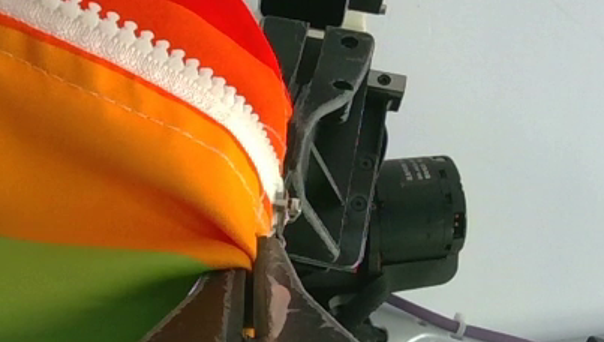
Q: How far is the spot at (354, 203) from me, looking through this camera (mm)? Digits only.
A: 268
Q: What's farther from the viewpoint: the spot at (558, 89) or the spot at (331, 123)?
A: spot at (558, 89)
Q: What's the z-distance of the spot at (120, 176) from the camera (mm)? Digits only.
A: 114
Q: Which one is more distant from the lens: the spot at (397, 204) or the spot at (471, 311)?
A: spot at (471, 311)
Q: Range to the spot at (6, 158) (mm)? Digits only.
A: 111
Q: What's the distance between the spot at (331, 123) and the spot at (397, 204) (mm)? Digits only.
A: 88
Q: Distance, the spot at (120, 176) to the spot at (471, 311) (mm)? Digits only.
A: 701
